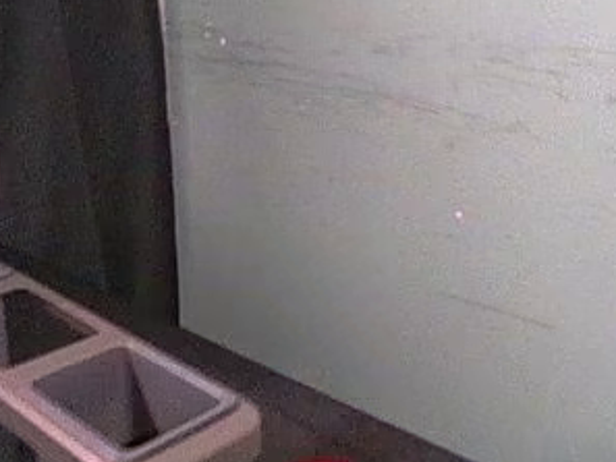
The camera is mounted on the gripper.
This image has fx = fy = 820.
Prompt: Need depth of point (529, 272) from the camera.
(A) 79.0 centimeters
(B) 158.2 centimeters
(C) 316.6 centimeters
Response: (A)

Prompt: From where this photo was taken, how far away is point (40, 224)?
(A) 219.0 centimeters
(B) 102.3 centimeters
(C) 47.8 centimeters
(D) 468.8 centimeters
Response: (B)

Prompt: Between point (208, 322) and point (123, 421), which is further from where the shot was taken?
(A) point (123, 421)
(B) point (208, 322)
Response: (B)

Prompt: Which one is more in the foreground, point (73, 347) or point (119, 96)?
(A) point (119, 96)
(B) point (73, 347)
Response: (B)

Prompt: Give me the depth of point (1, 175).
(A) 98.2 centimeters
(B) 49.9 centimeters
Response: (A)

